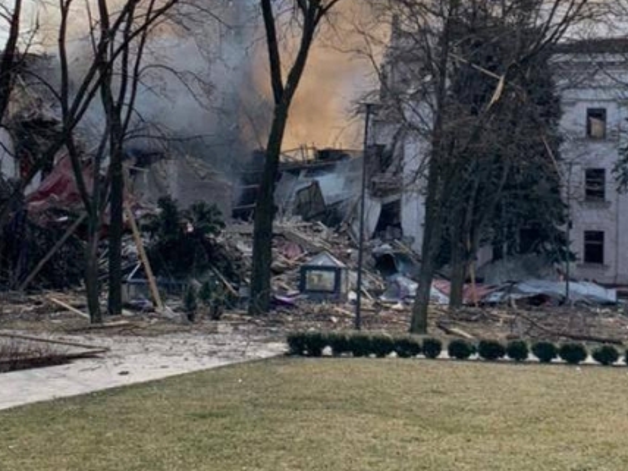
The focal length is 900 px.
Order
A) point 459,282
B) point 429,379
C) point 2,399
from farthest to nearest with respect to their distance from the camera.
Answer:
point 459,282, point 429,379, point 2,399

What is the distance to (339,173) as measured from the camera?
155 ft

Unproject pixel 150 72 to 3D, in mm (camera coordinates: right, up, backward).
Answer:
(-5629, 5607, -30761)

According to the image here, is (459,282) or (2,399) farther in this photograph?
(459,282)

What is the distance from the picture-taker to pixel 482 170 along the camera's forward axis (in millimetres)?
32226

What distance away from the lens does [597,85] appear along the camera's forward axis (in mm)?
34635

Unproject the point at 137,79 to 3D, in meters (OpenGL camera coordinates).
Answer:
(-4.53, 3.99, -22.92)

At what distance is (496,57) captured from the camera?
25.3 metres

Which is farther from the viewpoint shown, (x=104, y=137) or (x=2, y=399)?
(x=104, y=137)

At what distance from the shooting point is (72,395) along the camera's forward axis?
9.90 m

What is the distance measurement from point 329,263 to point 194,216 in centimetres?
516

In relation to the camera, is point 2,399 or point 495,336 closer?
point 2,399

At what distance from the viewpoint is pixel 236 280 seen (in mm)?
29720

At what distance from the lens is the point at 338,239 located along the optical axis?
127ft

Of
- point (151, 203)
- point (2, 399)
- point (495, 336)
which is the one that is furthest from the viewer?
point (151, 203)

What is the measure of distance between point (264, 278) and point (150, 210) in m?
13.4

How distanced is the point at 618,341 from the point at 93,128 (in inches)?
999

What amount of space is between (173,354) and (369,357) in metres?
3.23

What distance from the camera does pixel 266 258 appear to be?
72.9 feet

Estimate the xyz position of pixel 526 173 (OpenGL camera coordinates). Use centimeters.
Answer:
(871, 254, -3676)

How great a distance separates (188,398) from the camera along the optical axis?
9552 mm

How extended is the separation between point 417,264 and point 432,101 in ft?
57.4

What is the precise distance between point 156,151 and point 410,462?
33.2m
